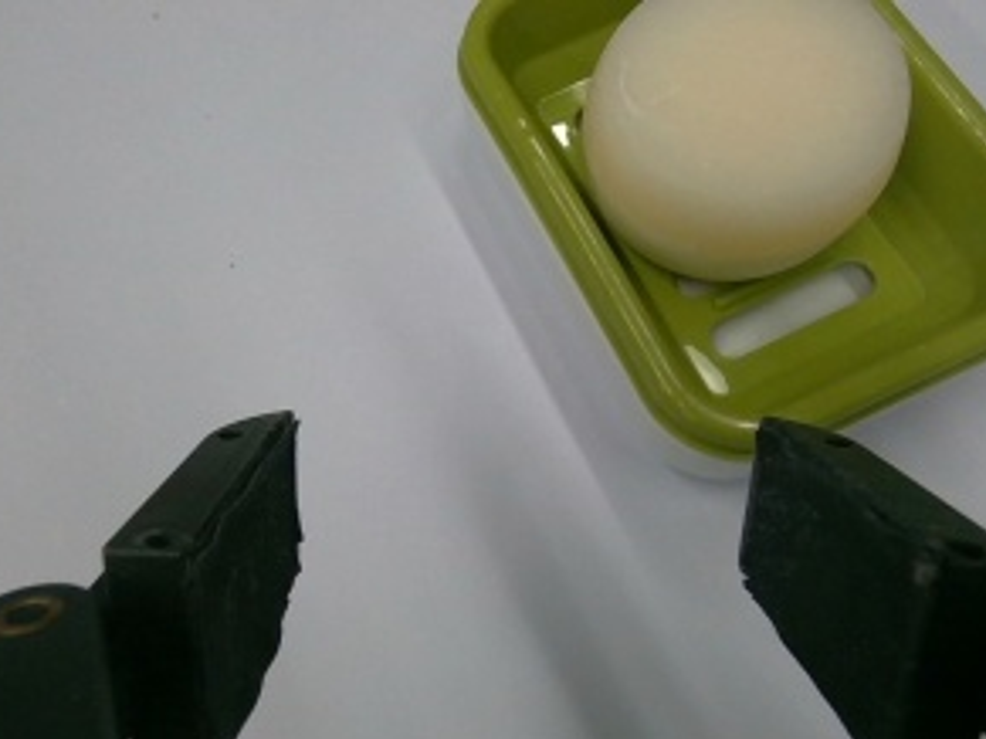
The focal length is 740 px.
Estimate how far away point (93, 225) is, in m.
0.212
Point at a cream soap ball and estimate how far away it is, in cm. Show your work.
Position in the image: (747, 103)
Edge pixels: (584, 140), (902, 140)
Apparent size = 902 - 584 = 318 px
True size ≈ 6.4 cm
Distance from the camera = focal length · true size / apparent size = 740 · 6.4 / 318 = 14.9 cm
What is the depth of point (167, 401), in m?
0.193
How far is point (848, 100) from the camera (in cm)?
14.6
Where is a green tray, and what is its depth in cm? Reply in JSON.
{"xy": [960, 245], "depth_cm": 16.8}
